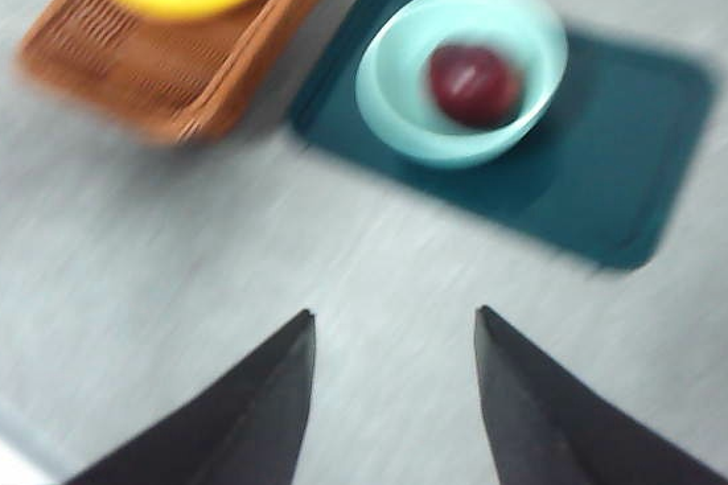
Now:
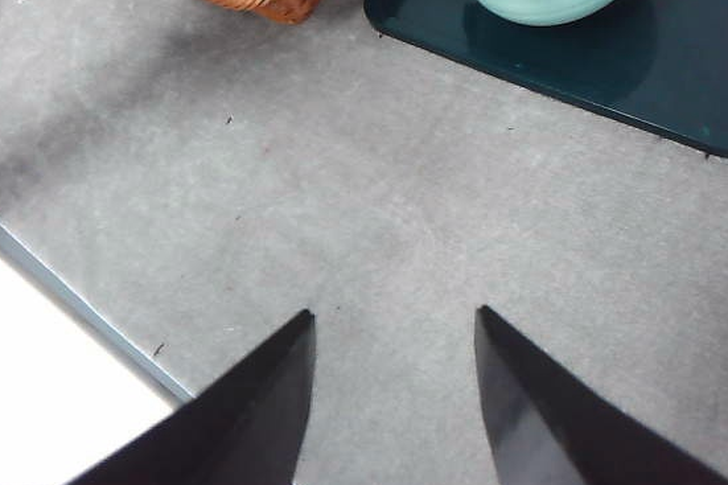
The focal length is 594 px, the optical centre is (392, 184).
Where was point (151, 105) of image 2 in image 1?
[71, 219]
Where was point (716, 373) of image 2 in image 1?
hidden
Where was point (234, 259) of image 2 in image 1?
[165, 383]
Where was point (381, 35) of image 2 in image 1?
[304, 149]
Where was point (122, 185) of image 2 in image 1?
[42, 307]
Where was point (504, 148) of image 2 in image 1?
[423, 262]
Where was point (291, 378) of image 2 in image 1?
on the gripper
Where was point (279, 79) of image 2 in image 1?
[205, 193]
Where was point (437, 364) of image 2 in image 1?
[372, 481]
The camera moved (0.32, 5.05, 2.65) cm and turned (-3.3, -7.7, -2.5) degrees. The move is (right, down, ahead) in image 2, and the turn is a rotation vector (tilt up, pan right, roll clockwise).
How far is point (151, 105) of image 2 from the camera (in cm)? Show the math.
Same point in image 1: (71, 219)
Lens distortion: small
Corrected for the turn = (71, 219) rotated by (3.3, 7.7, 2.5) degrees = (168, 172)
Shift in y = 172 - 105 = 67 px
Pixels from centre = 172 - 184 = -12 px
Depth = (focal length * move down - pixels from centre * move ahead) / shift = (594 * 5.05 - (-12) * 2.65) / 67 = (2999.7 - (-31.8)) / 67 = 3031.5 / 67 = 45.2 cm
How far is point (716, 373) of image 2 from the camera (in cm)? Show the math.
Same point in image 1: hidden, so can't triangulate
Depth ≈ 26.9 cm
